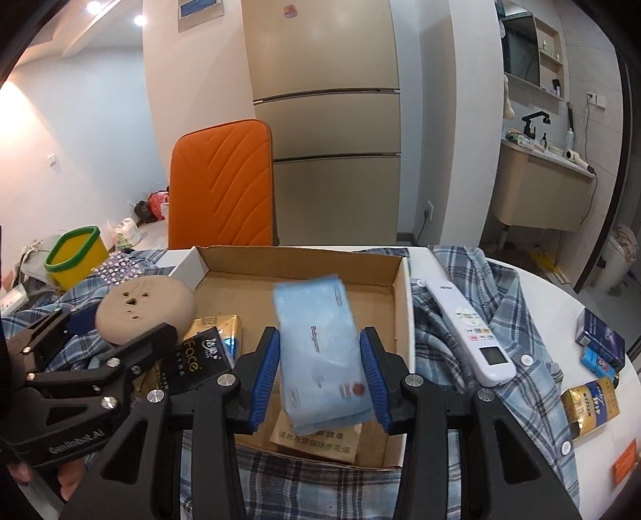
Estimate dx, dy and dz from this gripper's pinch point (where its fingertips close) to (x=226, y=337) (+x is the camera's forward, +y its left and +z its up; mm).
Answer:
(67, 83, -22)

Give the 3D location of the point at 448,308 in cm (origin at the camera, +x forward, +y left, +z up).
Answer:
(20.7, -12.0, -3.6)

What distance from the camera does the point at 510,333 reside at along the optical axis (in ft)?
0.589

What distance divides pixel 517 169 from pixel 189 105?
6.005 feet

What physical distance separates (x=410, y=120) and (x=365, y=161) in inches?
25.28

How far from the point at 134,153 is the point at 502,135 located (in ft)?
11.595

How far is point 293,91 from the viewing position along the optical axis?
681 mm

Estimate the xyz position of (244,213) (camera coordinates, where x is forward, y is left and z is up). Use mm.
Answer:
(482, 156, 118)

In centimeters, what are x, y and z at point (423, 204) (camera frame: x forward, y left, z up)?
(131.2, -60.2, 38.2)

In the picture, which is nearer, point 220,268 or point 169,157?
point 220,268

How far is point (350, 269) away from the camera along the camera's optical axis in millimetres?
247

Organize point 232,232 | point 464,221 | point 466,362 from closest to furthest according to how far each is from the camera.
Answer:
point 466,362 → point 232,232 → point 464,221

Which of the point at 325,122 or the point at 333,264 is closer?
the point at 333,264

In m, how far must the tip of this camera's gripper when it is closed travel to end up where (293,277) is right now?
0.145

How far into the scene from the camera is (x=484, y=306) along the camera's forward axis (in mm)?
219

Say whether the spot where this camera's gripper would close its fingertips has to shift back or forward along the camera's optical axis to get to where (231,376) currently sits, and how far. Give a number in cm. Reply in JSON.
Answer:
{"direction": "back", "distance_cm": 5.3}

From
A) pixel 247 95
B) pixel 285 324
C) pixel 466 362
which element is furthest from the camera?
pixel 247 95

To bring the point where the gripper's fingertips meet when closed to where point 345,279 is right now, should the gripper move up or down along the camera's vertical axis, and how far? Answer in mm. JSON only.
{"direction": "up", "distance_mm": 27}

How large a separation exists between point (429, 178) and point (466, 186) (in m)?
0.302

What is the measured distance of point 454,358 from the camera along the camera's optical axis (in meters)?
0.162

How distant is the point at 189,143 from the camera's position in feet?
1.588

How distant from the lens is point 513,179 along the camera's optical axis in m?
0.838

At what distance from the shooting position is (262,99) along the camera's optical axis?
71.1 cm

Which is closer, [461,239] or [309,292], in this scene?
[309,292]

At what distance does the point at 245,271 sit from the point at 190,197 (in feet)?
1.318

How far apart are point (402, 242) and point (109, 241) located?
9.472ft

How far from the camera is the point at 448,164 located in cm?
89.6
